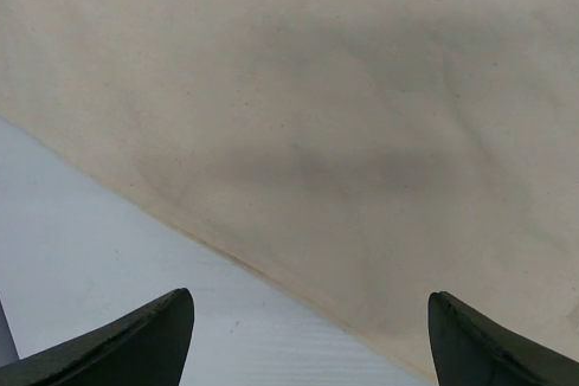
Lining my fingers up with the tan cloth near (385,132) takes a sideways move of 3.1 centimeters to the right.
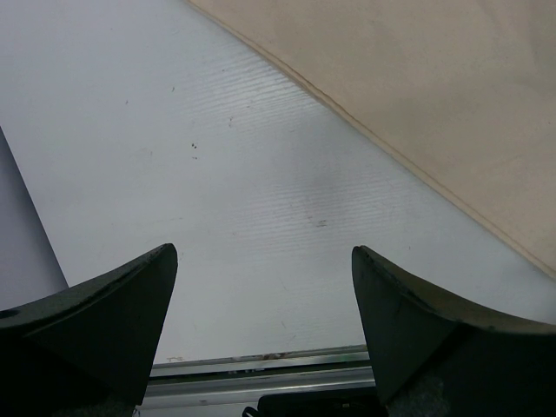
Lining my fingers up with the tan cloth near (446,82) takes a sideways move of 13.5 centimeters to the right.
